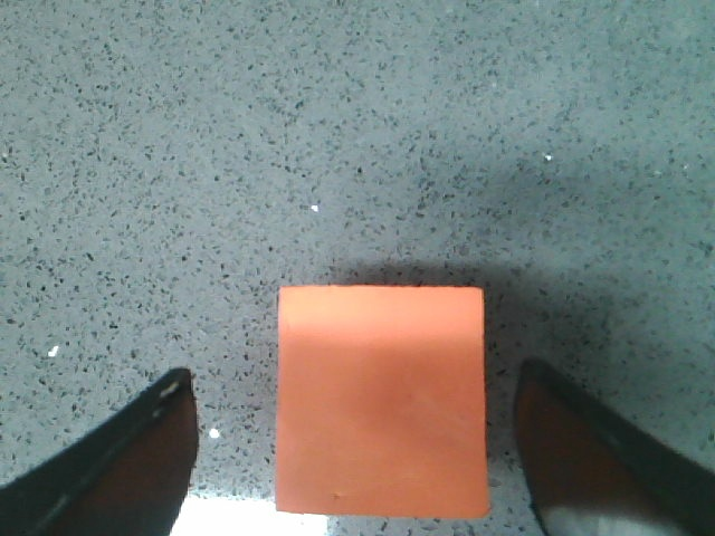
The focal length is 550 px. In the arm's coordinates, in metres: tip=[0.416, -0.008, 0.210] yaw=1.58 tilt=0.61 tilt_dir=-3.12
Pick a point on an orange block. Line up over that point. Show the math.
Orange block: pixel (381, 398)
Where the gripper would land: (369, 404)
Offset right in the picture ≈ 0.003 m
Offset up in the picture ≈ 0.002 m
Picture right, in the arm's axes = (cos(yaw), sin(yaw)) = (cos(1.58), sin(1.58)) = (-0.009, 1.000)
Picture up, in the arm's axes = (-sin(yaw), cos(yaw)) = (-1.000, -0.009)
Move = offset right × picture right + offset up × picture up = 0.003 × (-0.009, 1.000) + 0.002 × (-1.000, -0.009) = (-0.002, 0.003) m
New position = tip + move = (0.416, -0.008) + (-0.002, 0.003) = (0.414, -0.005) m
Distance to move = √((-0.002)² + 0.003²) = 0.004 m
Already lined up (within 0.02 m)? 0.004 < 0.02, so yes
